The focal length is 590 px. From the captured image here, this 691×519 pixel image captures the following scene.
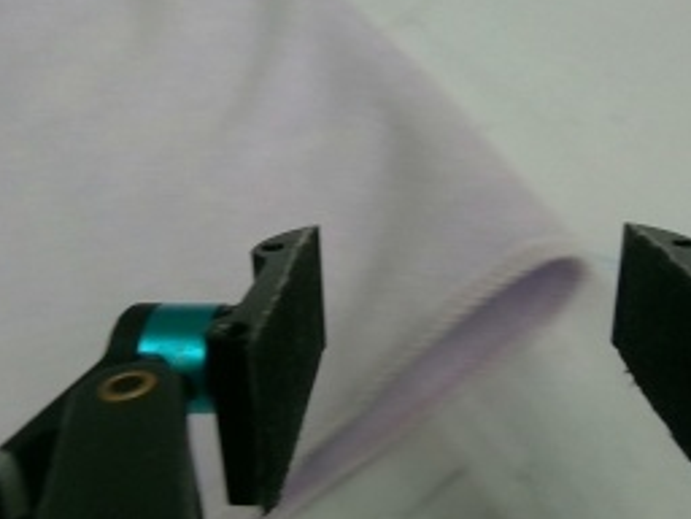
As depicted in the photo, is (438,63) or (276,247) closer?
(276,247)

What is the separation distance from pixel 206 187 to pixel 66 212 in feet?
0.154

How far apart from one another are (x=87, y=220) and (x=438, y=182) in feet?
0.367

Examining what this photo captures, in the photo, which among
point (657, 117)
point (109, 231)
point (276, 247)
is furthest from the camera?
point (109, 231)

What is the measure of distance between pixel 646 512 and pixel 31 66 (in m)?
0.259

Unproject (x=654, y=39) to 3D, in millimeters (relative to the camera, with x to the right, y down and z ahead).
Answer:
(103, -74, 184)

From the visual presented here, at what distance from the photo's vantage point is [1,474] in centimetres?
6.6

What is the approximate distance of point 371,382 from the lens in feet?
0.492

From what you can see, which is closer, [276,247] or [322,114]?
[276,247]

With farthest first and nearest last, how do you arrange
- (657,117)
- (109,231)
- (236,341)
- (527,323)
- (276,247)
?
(109,231) > (657,117) > (527,323) > (276,247) > (236,341)

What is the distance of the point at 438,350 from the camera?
15.0 cm

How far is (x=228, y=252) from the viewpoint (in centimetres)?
17.8

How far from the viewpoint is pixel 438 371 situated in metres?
0.147

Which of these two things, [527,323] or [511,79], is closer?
[527,323]

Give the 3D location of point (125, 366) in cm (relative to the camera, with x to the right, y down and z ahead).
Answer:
(-2.6, 1.3, 7.3)

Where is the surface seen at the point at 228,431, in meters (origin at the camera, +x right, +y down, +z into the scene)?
(-0.014, 0.021, 0.073)

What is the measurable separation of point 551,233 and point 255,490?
11.4 cm

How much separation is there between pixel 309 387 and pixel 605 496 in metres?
0.079

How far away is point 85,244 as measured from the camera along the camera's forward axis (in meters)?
0.191

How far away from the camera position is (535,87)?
18.3cm

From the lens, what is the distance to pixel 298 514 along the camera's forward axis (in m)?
0.140

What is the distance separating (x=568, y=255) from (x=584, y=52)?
0.254 feet

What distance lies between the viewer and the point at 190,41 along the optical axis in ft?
0.751
